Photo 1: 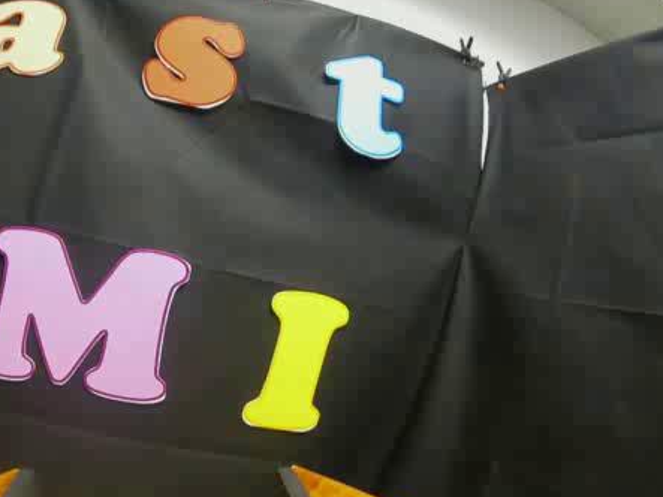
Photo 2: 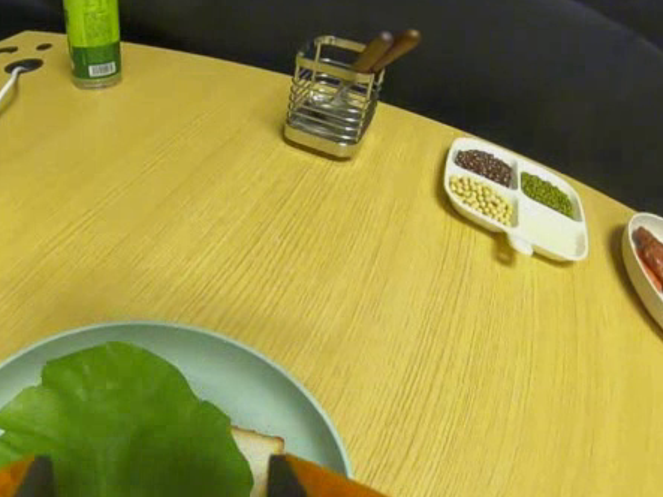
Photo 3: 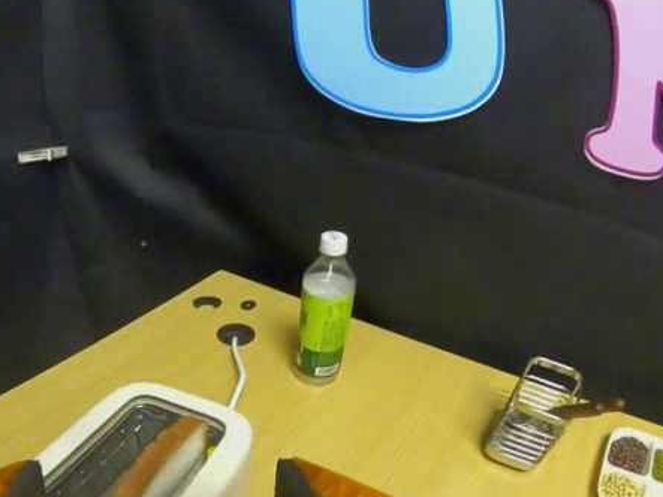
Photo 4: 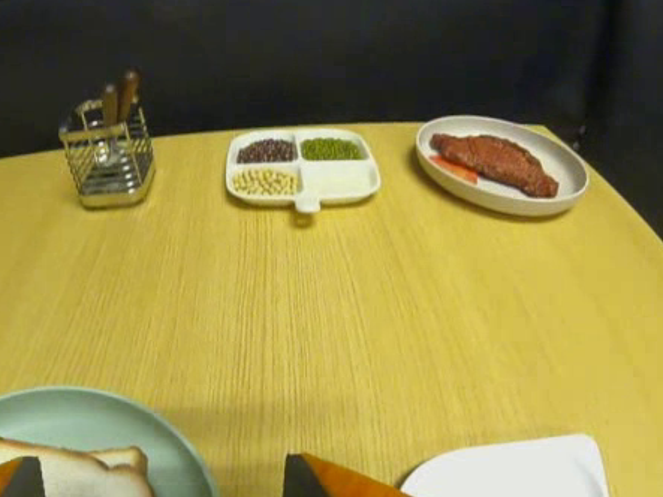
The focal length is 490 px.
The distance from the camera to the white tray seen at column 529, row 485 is 23.6 cm.
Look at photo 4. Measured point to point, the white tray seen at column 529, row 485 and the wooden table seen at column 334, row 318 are 18.9 cm apart.
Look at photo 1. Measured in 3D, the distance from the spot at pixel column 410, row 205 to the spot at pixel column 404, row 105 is 26.3 cm.
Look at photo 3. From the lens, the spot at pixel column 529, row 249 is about 63.2 cm away.
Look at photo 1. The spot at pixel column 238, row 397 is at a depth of 82.9 cm.
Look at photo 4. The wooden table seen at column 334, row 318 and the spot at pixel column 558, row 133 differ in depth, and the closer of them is the wooden table seen at column 334, row 318.
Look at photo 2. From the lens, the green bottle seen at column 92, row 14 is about 42.9 cm away.
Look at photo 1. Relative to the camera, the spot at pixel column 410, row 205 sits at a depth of 102.5 cm.
